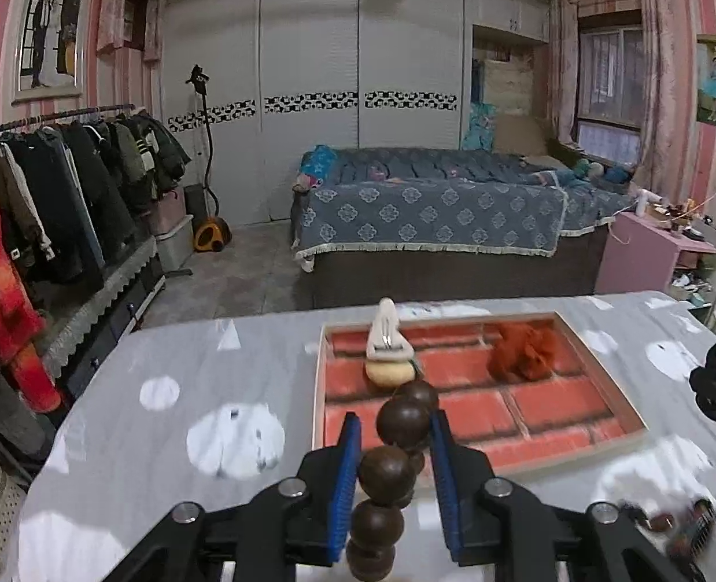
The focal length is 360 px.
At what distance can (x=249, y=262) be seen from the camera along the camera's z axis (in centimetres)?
272.1

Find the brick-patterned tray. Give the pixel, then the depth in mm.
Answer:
(566,405), 340 mm

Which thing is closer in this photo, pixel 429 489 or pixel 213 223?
pixel 429 489

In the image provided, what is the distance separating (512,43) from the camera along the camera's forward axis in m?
2.952

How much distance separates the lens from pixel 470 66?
2959 mm

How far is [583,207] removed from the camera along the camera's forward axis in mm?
1607

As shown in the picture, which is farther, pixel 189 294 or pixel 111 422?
pixel 189 294

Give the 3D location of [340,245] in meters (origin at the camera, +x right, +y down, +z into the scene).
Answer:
(-0.077, -0.205, 1.578)

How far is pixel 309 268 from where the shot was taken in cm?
158.7

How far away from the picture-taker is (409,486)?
0.101 metres

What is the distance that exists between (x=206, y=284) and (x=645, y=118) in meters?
3.424

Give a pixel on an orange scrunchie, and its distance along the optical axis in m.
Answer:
(523, 353), 0.377 m

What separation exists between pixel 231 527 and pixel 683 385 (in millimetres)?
548

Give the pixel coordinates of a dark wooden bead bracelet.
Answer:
(404,425)

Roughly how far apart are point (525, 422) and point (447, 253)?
1399mm

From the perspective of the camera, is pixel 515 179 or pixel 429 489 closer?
pixel 429 489

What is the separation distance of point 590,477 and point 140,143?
8.068 ft

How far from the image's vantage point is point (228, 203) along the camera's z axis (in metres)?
3.389

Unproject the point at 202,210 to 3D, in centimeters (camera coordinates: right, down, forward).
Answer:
(-143.9, -75.7, 301.3)

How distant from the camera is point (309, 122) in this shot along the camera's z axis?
315.9 centimetres

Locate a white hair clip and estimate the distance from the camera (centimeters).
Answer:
(387, 335), 42.9 centimeters
